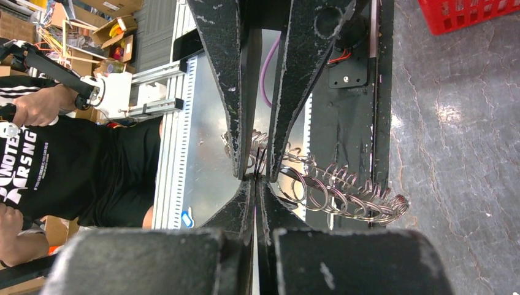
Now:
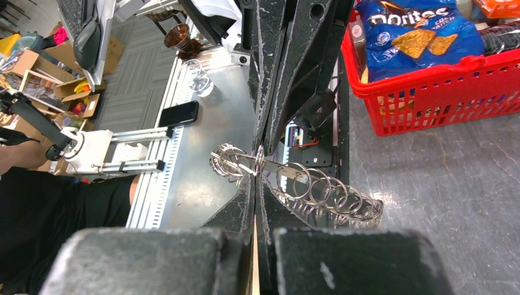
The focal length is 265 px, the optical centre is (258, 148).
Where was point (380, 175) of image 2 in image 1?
[435, 90]
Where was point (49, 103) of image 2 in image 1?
[92, 52]
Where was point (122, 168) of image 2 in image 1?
[145, 111]
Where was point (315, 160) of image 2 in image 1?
[346, 79]
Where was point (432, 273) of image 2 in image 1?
on the gripper
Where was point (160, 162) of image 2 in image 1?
[178, 100]
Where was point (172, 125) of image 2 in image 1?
[186, 57]
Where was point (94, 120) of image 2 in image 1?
[133, 63]
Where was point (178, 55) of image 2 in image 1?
out of view
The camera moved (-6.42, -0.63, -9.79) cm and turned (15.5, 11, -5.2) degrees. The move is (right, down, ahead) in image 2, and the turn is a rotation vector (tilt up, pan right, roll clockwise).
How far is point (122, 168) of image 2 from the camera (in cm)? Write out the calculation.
In image 1: (145, 111)
Lens distortion: small
Corrected for the turn = (145, 111) rotated by (-15.5, -11, 5.2) degrees = (81, 169)
Shift in x = 81 - 122 = -41 px
Pixels from centre = 81 - 258 = -177 px
Depth = (focal length * move right - pixels from centre * move ahead) / shift = (265 * (-6.42) - (-177) * (-9.79)) / (-41) = (-1701.3 - 1732.83) / (-41) = -3434.13 / (-41) = 83.8 cm
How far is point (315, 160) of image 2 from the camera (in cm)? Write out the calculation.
In image 1: (346, 79)
Lens distortion: small
Corrected for the turn = (346, 79) rotated by (-15.5, -11, 5.2) degrees = (293, 159)
Shift in x = 293 - 315 = -22 px
Pixels from centre = 293 - 258 = 35 px
Depth = (focal length * move right - pixels from centre * move ahead) / shift = (265 * (-6.42) - 35 * (-9.79)) / (-22) = (-1701.3 - (-342.65)) / (-22) = -1358.65 / (-22) = 61.8 cm
